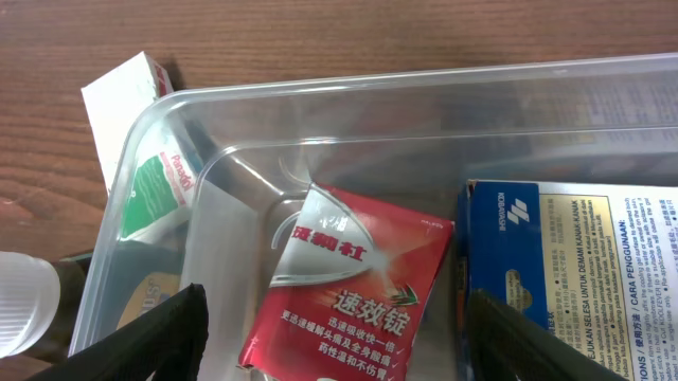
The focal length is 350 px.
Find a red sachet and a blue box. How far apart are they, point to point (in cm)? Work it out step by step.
Red sachet: pixel (349, 286), depth ~ 13.9 cm
Blue box: pixel (563, 265), depth ~ 14.0 cm
Difference in the image plane ~ 8.8 cm
Depth difference = 14.0 - 13.9 = 0.1 cm
Total distance = sqrt(difference in the image plane**2 + depth difference**2) = sqrt(8.8**2 + 0.1**2) = 8.8 cm
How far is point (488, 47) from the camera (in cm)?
21.3
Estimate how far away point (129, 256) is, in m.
0.105
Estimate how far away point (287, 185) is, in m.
0.179
